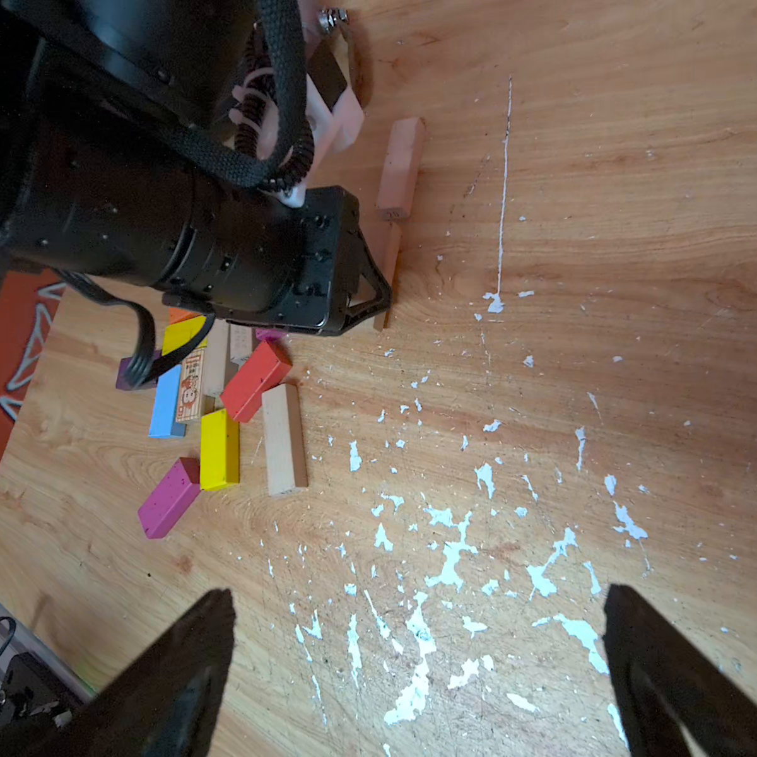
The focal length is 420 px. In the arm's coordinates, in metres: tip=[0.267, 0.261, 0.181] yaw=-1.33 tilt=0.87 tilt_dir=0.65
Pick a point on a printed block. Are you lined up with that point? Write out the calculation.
Printed block: pixel (190, 387)
Going straight down, the gripper lands at: (551, 556)
Gap right in the picture: about -0.298 m
Gap up in the picture: about 0.121 m
Picture right, in the arm's axes = (cos(yaw), sin(yaw)) = (cos(-1.33), sin(-1.33)) = (0.238, -0.971)
Picture up, in the arm's axes = (-sin(yaw), cos(yaw)) = (0.971, 0.238)
Move = gap right * picture right + gap up * picture up = -0.298 * (0.238, -0.971) + 0.121 * (0.971, 0.238) = (0.047, 0.318) m
Goal = tip + move = (0.267, 0.261) + (0.047, 0.318) = (0.314, 0.579) m
Distance to move = sqrt(0.047^2 + 0.318^2) = 0.321 m
Lined up (within 0.02 m)? 0.321 >= 0.02, so no
